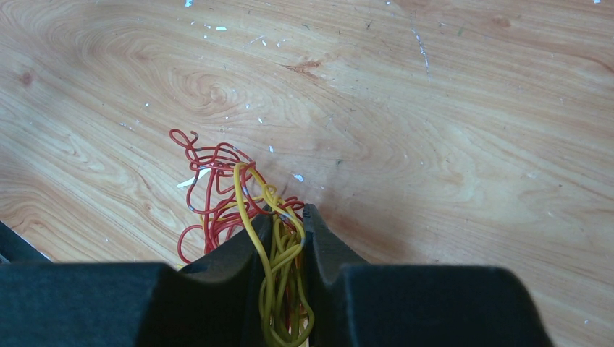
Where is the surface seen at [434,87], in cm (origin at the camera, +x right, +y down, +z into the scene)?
(7.3, -4.7, 17.3)

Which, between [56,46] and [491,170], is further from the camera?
[56,46]

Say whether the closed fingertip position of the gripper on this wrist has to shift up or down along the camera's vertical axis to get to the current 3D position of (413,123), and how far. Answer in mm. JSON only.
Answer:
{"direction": "up", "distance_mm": 46}

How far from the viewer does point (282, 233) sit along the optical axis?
11.9 cm

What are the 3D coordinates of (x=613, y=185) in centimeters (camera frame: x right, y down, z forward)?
(14.3, 0.6, 14.3)

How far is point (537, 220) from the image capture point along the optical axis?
0.490 feet

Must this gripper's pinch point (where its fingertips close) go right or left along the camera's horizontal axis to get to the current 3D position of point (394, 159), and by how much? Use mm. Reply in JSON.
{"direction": "right", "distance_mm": 56}

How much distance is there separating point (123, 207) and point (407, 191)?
0.20 meters

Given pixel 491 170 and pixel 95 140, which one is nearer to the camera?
pixel 491 170

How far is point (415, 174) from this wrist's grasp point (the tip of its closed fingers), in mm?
72

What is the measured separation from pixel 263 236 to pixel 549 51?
17.3 centimetres

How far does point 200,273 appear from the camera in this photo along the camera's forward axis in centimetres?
6.9

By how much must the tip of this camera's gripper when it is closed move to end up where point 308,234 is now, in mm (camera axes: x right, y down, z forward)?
(7, 1, -46)

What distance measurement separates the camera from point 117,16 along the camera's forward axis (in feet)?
0.84

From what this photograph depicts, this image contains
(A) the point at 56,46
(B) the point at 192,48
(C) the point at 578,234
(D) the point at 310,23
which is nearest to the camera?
(C) the point at 578,234

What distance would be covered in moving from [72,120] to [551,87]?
1.083 ft

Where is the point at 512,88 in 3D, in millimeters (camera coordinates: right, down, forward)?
(109, -44, 162)

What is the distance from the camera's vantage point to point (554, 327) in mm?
141

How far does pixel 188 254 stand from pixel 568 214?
0.691ft

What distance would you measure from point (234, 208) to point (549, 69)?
18.8cm

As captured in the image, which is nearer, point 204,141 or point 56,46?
point 204,141

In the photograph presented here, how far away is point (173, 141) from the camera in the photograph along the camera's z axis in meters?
0.22

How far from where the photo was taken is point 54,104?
26.2 centimetres

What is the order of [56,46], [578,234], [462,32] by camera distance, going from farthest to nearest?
[56,46]
[462,32]
[578,234]

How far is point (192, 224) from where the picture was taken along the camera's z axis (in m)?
0.20

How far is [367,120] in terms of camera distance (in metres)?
0.18

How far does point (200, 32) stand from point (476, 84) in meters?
0.19
